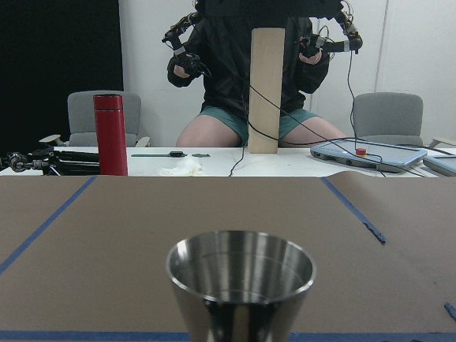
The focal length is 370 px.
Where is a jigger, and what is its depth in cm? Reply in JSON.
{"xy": [241, 283], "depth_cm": 14.3}
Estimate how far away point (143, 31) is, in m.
2.273
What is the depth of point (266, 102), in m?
1.198
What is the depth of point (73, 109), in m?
2.208
